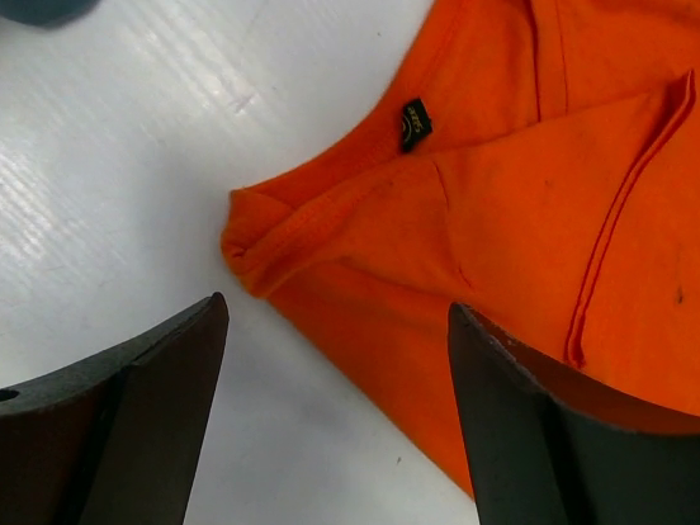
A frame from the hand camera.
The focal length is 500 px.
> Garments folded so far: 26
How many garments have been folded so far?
26 garments
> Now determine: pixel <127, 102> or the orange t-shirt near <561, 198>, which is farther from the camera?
orange t-shirt near <561, 198>
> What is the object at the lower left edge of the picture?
It is one of the gripper's dark fingers.
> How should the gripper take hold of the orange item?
Pinch a raised fold gently.
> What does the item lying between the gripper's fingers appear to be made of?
It appears to be made of soft woven or knitted fabric.
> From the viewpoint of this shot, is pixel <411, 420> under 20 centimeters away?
No.
